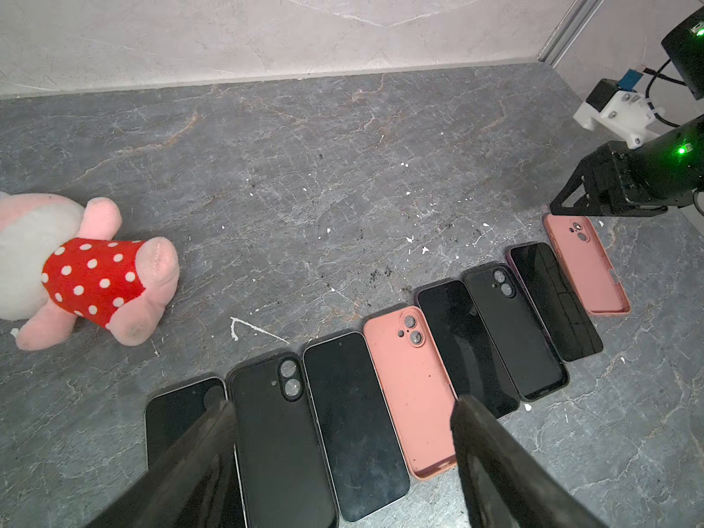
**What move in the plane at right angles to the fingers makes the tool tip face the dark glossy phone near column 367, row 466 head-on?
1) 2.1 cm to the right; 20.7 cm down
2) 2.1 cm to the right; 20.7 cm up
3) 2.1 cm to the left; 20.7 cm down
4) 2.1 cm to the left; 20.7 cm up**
1

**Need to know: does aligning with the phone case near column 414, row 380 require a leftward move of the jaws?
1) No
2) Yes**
1

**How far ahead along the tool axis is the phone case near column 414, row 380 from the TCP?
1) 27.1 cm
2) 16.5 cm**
2

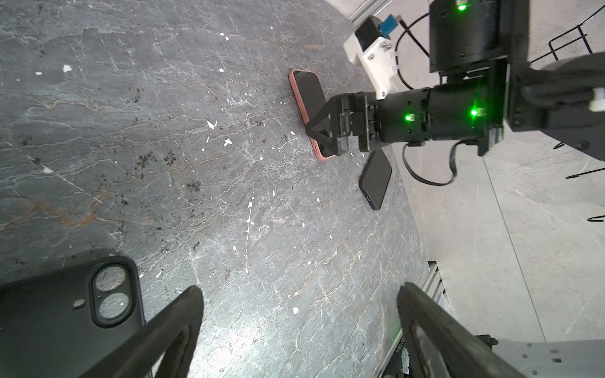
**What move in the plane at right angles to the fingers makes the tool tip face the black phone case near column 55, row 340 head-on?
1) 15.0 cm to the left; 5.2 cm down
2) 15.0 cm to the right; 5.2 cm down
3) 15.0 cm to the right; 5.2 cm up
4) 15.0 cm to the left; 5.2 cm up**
1

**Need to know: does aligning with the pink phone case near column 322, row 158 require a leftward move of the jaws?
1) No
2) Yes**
1

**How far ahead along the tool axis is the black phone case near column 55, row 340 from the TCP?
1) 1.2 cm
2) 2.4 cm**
1

